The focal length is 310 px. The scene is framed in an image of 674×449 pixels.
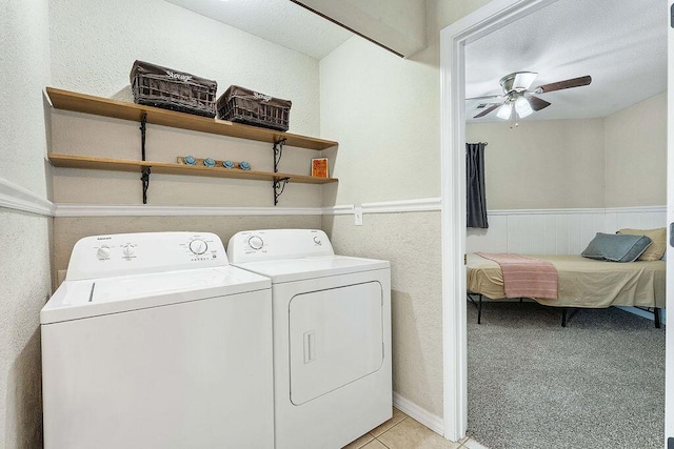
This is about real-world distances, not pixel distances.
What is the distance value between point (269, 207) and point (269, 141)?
45cm

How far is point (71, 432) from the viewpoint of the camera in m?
0.89

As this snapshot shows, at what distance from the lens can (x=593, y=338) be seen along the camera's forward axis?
277 centimetres

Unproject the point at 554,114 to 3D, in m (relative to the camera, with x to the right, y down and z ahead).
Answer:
(2.85, -1.45, 4.07)

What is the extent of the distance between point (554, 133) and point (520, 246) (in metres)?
1.64

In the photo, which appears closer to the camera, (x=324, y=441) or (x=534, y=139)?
(x=324, y=441)

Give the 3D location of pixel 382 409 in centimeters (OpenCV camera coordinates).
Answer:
(25, 99, 166)

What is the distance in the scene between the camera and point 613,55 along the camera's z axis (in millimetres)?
2592

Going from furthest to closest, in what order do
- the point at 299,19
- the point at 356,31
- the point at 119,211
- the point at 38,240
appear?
the point at 299,19 → the point at 119,211 → the point at 356,31 → the point at 38,240

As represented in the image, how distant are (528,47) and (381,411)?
112 inches

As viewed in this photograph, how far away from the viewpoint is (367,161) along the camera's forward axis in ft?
6.52

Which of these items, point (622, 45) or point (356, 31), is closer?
point (356, 31)

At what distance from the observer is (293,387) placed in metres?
1.32

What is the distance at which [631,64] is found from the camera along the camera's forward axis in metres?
2.76

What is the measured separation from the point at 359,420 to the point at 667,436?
3.72 ft

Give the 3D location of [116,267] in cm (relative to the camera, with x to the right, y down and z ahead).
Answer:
(-100, 19, 140)

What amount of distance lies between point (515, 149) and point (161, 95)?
4.42 metres

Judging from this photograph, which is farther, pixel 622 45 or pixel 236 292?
pixel 622 45

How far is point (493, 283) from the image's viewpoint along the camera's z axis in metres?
3.11

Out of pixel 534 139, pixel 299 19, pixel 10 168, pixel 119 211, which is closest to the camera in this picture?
pixel 10 168

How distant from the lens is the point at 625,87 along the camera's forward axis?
3.26 m

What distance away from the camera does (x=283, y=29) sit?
2.04m

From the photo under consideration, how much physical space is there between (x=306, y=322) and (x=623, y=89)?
4181mm
